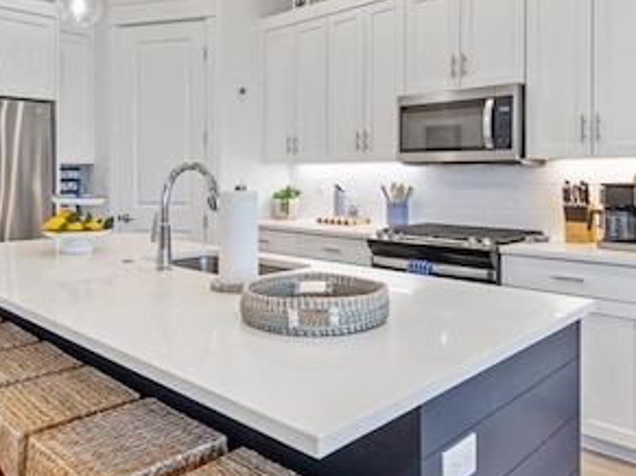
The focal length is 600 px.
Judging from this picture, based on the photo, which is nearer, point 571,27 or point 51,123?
point 571,27

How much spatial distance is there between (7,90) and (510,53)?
3.26 metres

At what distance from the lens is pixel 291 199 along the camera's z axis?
452 centimetres

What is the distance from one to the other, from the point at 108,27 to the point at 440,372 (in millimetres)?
4274

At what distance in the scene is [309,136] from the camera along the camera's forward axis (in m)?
4.24

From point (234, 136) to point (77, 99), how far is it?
1319 millimetres

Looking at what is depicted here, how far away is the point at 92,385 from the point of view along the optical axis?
69.1 inches

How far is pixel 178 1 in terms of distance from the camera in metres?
4.26

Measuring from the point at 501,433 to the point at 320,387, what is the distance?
0.56 metres

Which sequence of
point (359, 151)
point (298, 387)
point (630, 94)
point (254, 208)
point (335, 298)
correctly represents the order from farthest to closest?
point (359, 151), point (630, 94), point (254, 208), point (335, 298), point (298, 387)

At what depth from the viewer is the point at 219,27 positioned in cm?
419

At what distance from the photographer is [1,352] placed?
2039mm

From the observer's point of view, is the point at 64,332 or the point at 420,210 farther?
the point at 420,210

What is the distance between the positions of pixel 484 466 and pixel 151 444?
0.73 m

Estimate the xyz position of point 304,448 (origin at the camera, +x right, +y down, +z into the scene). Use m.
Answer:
(-0.02, 0.30, 0.92)

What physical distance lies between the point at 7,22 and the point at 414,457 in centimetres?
407

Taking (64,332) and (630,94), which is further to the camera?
(630,94)

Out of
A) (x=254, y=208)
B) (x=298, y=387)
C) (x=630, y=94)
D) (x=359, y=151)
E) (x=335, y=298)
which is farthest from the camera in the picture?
(x=359, y=151)

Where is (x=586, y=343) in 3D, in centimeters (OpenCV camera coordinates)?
(120, 45, 281)

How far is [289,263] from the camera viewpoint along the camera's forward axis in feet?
9.60

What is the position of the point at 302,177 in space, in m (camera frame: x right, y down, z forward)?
(-0.12, -0.49, 4.68)

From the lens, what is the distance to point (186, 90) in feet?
14.2

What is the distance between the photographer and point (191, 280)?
6.74 ft
